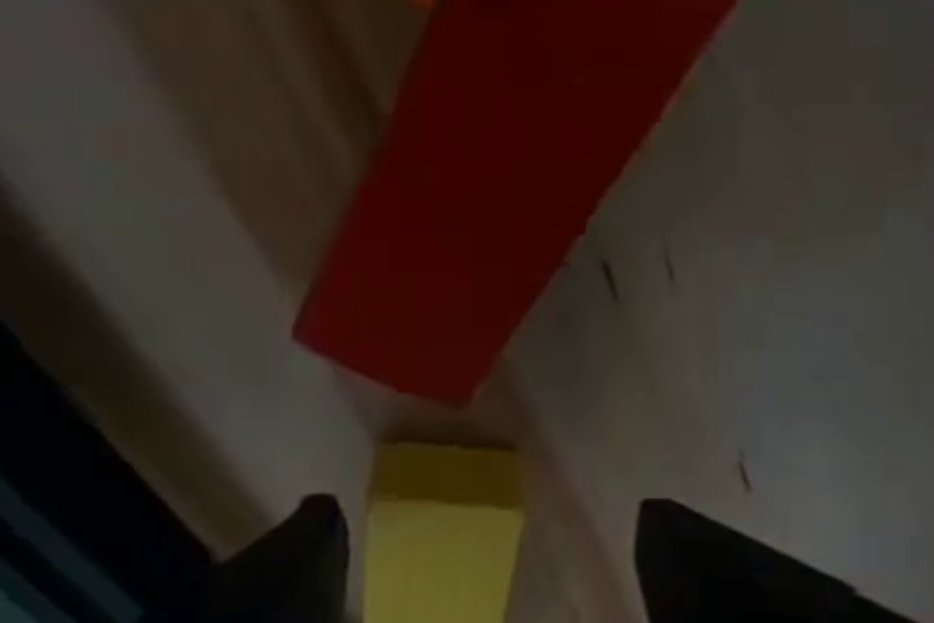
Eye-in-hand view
How much should the hand move in the plane perpendicular to the gripper's axis to point right at the red block seen at <558, 50> in cm? Format: JSON Positive means right and up. -> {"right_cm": 0.1, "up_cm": 6.2}
How much up or down, in end-effector terms, separates the jaws' aim from the yellow block seen at <448, 499> in cm? Format: JSON Positive means up. -> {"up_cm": 0.3}
The yellow block seen at <448, 499>, left or right of the fingertips, and how much in cm? Format: JSON Count right as positive. -> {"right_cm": -0.9}
